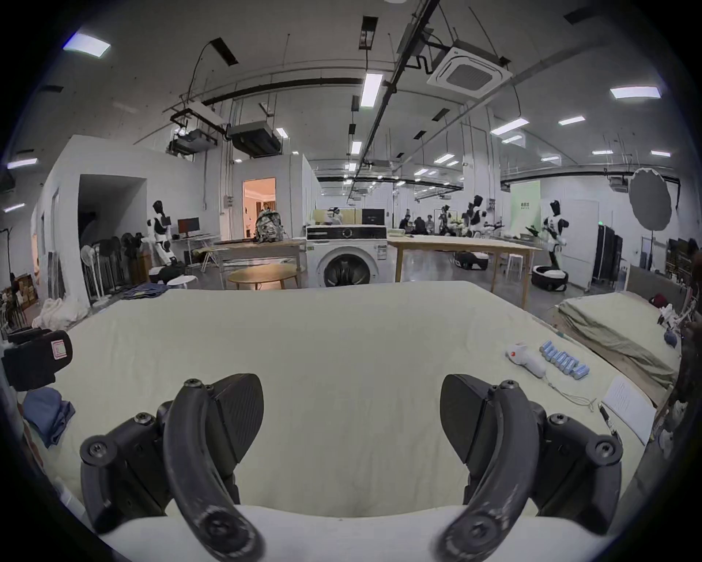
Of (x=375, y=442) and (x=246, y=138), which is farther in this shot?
(x=246, y=138)

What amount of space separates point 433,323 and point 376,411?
15.35 inches

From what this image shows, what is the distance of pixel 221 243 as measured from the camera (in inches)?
69.96

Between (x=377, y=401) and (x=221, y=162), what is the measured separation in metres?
6.898

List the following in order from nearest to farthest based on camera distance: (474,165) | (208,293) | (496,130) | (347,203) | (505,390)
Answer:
(505,390) → (208,293) → (496,130) → (474,165) → (347,203)

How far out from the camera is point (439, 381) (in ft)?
1.250

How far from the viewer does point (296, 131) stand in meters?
7.088

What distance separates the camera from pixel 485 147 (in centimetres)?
485.1

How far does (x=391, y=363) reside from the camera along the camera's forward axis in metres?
0.452

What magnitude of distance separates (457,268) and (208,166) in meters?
7.297

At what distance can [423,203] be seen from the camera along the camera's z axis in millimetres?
7827

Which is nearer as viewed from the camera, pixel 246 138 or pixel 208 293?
pixel 208 293

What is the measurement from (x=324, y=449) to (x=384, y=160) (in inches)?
391.77

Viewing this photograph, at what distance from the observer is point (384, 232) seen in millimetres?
1472

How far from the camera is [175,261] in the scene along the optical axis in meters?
2.863

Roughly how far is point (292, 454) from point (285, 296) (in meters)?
0.715

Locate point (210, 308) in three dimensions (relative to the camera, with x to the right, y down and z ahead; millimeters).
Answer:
(-574, 114, 722)

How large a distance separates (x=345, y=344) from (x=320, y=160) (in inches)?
360.40

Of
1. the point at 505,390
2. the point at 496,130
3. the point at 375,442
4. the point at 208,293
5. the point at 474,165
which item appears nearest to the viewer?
the point at 505,390

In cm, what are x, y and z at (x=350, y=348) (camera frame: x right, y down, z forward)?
(-0.2, 17.3, 51.8)

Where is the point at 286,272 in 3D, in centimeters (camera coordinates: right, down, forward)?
(-58.7, -8.2, 182.0)

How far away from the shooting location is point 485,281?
3172 mm

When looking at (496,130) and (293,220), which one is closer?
(496,130)
